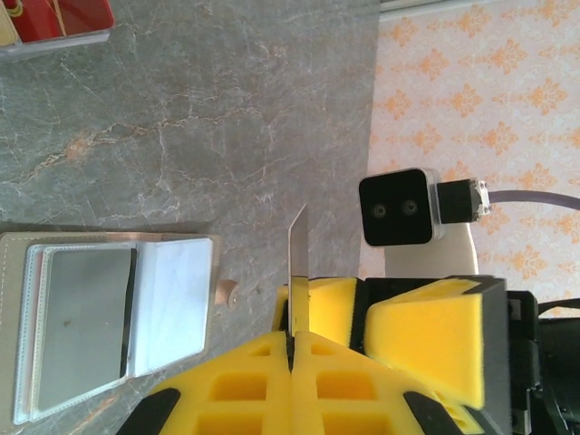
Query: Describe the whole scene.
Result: A yellow and black gripper holds a thin blade upright over a grey, marble-patterned surface. An open case with clear and grey panels lies at the lower left, and part of a red item shows at the upper left. On the right, a small black camera-like device with a cable sits in front of a pale area with an orange floral pattern.
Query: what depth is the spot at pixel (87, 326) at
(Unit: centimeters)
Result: 20.9 cm
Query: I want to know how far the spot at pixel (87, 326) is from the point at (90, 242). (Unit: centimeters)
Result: 5.0 cm
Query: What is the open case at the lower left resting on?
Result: The open case is resting on a grey, marble-patterned surface.
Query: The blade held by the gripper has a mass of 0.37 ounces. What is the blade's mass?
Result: The blade's mass is 0.37 ounces.
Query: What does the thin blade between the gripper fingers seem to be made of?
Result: Shiny metal
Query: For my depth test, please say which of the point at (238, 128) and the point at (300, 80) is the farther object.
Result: the point at (300, 80)
